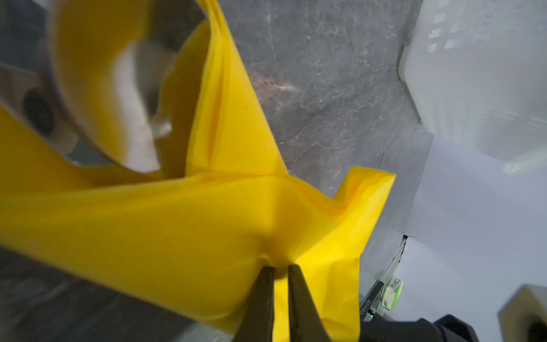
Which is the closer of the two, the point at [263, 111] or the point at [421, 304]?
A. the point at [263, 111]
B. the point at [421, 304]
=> A
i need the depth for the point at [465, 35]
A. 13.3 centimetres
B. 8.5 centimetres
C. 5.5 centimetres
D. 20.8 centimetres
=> A
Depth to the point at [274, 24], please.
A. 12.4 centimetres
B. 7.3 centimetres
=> B
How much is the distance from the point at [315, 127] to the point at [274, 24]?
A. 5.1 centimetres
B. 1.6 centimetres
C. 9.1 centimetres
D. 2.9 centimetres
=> A
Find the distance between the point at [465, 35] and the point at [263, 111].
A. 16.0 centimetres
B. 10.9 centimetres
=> A
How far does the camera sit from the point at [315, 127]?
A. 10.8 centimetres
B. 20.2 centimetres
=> A
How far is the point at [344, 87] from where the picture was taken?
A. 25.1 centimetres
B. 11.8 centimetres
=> B
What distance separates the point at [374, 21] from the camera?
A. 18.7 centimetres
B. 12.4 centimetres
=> B
